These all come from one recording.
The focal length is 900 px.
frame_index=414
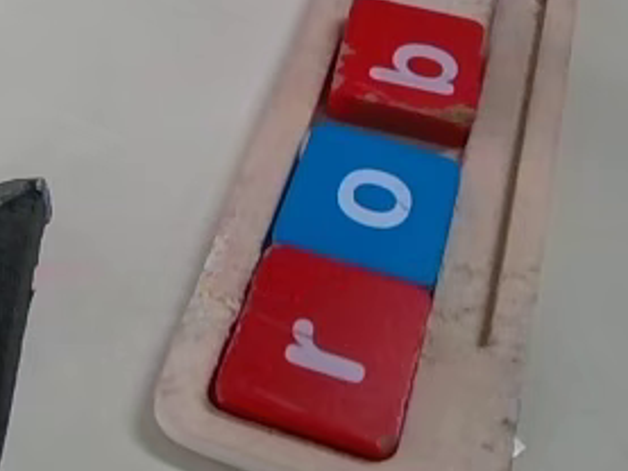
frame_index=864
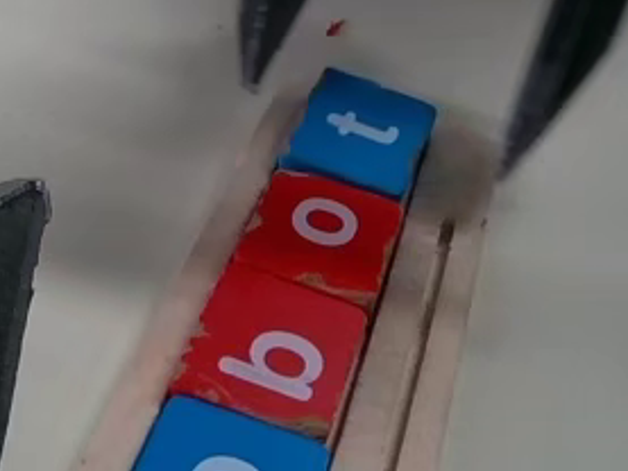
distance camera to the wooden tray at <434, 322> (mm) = 180
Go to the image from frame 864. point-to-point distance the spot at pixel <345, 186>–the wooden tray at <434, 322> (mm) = 33
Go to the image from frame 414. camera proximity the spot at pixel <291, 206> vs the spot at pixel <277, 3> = spot at pixel <291, 206>
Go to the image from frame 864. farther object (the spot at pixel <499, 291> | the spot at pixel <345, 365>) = spot at pixel <499, 291>
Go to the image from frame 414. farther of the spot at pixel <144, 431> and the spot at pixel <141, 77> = spot at pixel <141, 77>
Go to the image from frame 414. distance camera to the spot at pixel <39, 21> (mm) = 188
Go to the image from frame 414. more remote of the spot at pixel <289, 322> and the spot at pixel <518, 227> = spot at pixel <518, 227>
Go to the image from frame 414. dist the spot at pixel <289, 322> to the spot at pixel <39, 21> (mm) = 92
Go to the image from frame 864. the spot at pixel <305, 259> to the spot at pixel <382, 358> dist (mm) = 24
